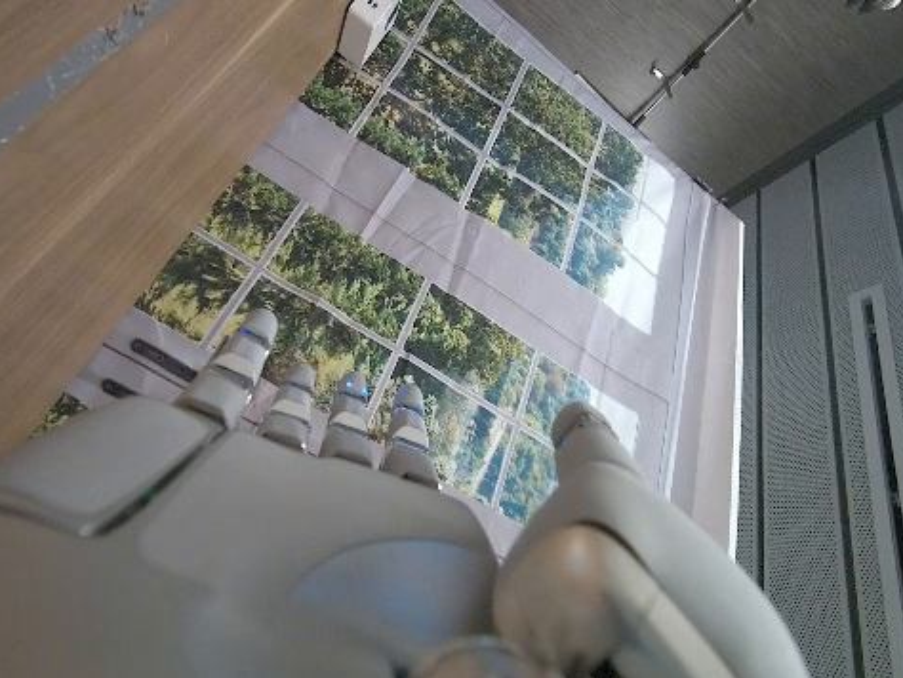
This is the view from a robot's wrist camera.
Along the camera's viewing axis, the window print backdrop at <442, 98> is 75cm out.
